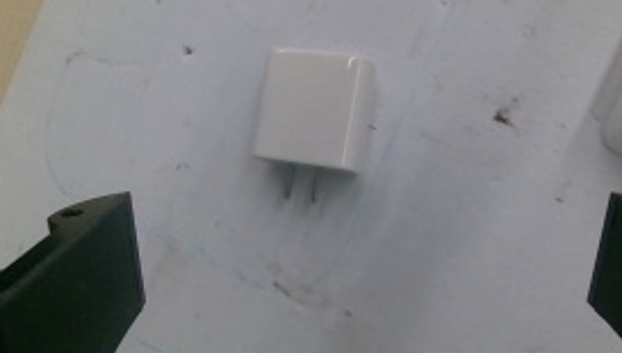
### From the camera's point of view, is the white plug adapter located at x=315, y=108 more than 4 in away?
Yes.

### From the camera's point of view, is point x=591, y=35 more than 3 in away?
Yes.

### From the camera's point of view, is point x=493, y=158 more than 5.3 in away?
Yes.

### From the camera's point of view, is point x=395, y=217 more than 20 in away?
No.

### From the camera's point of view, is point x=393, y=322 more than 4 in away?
Yes.

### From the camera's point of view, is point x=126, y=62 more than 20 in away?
No.

